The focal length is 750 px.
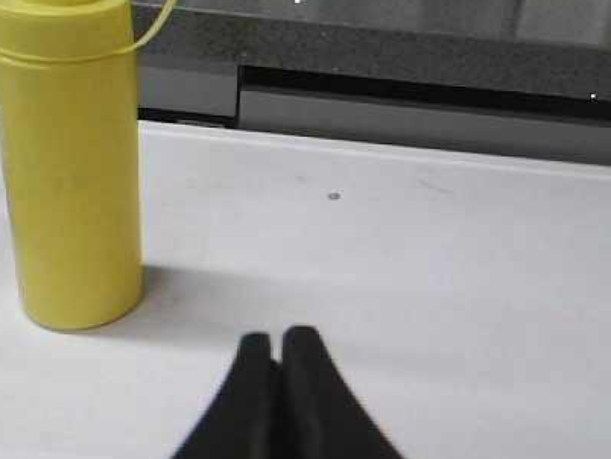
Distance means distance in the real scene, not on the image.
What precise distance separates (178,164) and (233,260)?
12.4 cm

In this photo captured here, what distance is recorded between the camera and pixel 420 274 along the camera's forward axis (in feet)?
1.470

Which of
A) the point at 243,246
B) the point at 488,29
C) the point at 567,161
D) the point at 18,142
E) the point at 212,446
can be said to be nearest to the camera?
the point at 212,446

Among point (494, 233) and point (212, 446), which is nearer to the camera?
point (212, 446)

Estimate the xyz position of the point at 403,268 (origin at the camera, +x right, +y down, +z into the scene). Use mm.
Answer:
(58, 23, 451)

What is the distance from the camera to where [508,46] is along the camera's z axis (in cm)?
53.6

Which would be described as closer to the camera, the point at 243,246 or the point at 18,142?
the point at 18,142

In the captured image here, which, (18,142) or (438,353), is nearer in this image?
(18,142)

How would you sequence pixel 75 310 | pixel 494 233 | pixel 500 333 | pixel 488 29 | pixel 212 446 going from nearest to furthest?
pixel 212 446 → pixel 75 310 → pixel 500 333 → pixel 494 233 → pixel 488 29

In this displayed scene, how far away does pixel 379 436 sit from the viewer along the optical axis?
0.086 metres

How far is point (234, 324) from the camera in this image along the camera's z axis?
395 millimetres

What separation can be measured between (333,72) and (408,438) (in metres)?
0.302

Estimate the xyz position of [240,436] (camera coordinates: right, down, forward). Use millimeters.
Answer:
(-7, 23, 84)

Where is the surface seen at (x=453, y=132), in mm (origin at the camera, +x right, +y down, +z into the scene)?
(117, -77, 594)

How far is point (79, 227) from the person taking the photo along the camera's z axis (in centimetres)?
34.4

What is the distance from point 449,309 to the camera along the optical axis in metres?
0.422

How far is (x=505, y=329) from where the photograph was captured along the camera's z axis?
411 mm

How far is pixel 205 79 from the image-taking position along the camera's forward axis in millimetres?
587

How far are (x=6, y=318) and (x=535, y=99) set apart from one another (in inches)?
16.48

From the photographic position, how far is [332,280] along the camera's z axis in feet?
1.429

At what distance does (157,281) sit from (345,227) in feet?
0.430

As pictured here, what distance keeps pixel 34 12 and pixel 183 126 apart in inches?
11.88

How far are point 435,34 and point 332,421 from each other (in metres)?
0.487
